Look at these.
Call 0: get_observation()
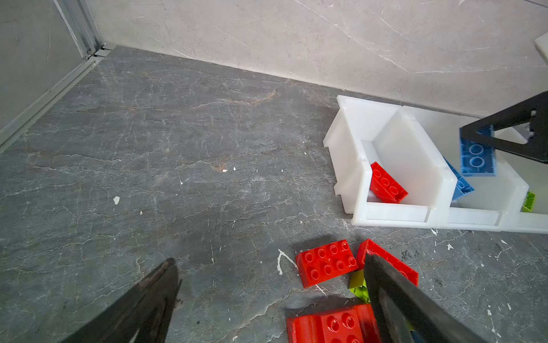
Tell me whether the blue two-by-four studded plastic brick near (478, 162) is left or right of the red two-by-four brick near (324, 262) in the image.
Right.
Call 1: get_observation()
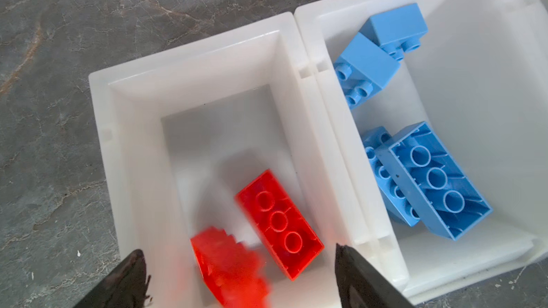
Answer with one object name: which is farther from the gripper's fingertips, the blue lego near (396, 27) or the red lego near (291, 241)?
The blue lego.
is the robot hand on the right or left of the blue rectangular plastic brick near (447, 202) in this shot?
Left.
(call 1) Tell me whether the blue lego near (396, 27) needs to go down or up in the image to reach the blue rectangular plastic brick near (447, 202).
Down.
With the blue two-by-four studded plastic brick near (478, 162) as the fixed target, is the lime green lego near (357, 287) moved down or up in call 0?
Up.
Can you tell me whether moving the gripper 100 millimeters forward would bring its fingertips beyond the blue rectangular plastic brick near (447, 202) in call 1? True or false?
True.
